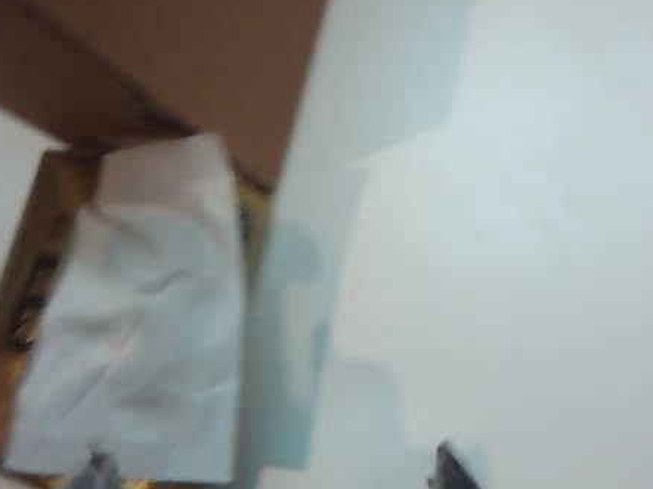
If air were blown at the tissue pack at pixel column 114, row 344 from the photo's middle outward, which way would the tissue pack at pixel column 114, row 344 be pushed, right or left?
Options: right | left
left
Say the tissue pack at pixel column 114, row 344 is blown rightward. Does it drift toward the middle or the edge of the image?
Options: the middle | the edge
the middle
